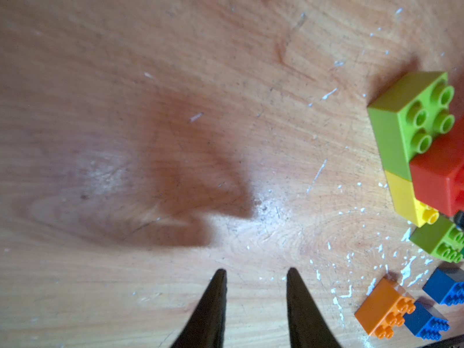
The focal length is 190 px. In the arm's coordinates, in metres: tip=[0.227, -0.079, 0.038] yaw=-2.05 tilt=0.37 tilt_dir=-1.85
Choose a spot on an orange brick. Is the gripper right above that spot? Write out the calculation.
Orange brick: pixel (389, 302)
Spot straight below the gripper: (241, 244)
Gap right in the picture ~ 0.135 m
Gap up in the picture ~ -0.095 m
Picture right, in the arm's axes = (cos(yaw), sin(yaw)) = (cos(-2.05), sin(-2.05)) = (-0.461, -0.887)
Picture up, in the arm's axes = (-sin(yaw), cos(yaw)) = (0.887, -0.461)
Move = gap right * picture right + gap up * picture up = 0.135 * (-0.461, -0.887) + (-0.095) * (0.887, -0.461) = (-0.147, -0.076) m
New position = tip + move = (0.227, -0.079) + (-0.147, -0.076) = (0.080, -0.155) m
Distance to move = sqrt((-0.147)**2 + (-0.076)**2) = 0.165 m
Lined up (within 0.02 m)? 0.165 >= 0.02, so no
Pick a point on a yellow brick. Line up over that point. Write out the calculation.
Yellow brick: pixel (416, 212)
Spot straight below the gripper: (241, 244)
Gap right in the picture ~ 0.120 m
Gap up in the picture ~ 0.005 m
Picture right, in the arm's axes = (cos(yaw), sin(yaw)) = (cos(-2.05), sin(-2.05)) = (-0.461, -0.887)
Picture up, in the arm's axes = (-sin(yaw), cos(yaw)) = (0.887, -0.461)
Move = gap right * picture right + gap up * picture up = 0.120 * (-0.461, -0.887) + 0.005 * (0.887, -0.461) = (-0.051, -0.109) m
New position = tip + move = (0.227, -0.079) + (-0.051, -0.109) = (0.176, -0.188) m
Distance to move = sqrt((-0.051)**2 + (-0.109)**2) = 0.120 m
Lined up before the move (within 0.02 m)? 0.120 >= 0.02, so no
